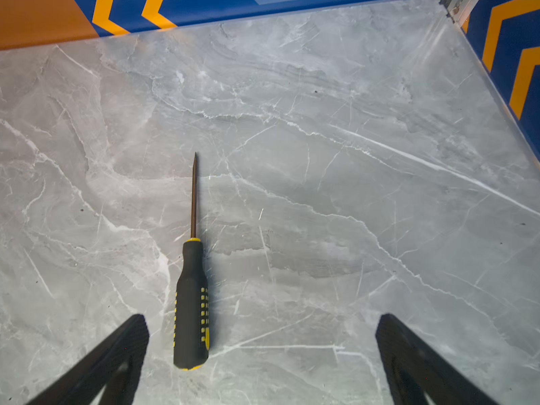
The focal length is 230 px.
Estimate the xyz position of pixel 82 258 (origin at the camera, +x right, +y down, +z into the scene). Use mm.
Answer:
(-190, 52, 228)

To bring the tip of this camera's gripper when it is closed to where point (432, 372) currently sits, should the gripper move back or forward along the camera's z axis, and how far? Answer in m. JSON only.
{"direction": "back", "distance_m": 0.029}

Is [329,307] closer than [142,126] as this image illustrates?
Yes

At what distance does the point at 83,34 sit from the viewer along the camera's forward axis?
0.376 m

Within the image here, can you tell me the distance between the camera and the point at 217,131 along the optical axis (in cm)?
27.3

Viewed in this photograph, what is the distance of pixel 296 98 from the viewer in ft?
0.928

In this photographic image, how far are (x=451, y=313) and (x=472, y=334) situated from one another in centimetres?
1.9

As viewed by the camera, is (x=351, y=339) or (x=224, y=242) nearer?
(x=351, y=339)

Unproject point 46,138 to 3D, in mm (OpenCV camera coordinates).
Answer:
(-287, -77, 285)

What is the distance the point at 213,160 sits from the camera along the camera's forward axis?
0.260m

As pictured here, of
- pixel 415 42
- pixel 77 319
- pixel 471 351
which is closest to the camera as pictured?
pixel 471 351

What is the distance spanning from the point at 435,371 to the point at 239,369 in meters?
0.166

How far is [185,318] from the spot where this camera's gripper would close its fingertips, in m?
0.113

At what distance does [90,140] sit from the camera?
280 mm

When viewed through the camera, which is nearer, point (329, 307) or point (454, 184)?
point (329, 307)

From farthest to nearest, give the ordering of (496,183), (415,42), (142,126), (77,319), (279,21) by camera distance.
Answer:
1. (279,21)
2. (415,42)
3. (142,126)
4. (496,183)
5. (77,319)

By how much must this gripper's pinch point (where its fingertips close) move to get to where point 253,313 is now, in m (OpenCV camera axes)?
(-0.012, 0.043, 0.108)

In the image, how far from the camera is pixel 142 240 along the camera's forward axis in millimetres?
231

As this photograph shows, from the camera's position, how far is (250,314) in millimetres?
203

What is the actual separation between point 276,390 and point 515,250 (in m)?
0.237

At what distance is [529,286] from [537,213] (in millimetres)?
68

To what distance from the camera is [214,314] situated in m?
0.205

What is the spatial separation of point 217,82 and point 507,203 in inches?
13.56

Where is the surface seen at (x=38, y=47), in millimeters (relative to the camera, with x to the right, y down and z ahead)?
(-369, -231, 350)

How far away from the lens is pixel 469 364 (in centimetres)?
18.2

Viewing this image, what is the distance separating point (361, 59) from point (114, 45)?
1.204 feet

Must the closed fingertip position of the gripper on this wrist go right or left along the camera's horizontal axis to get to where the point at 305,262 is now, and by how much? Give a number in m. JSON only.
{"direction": "right", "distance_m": 0.035}
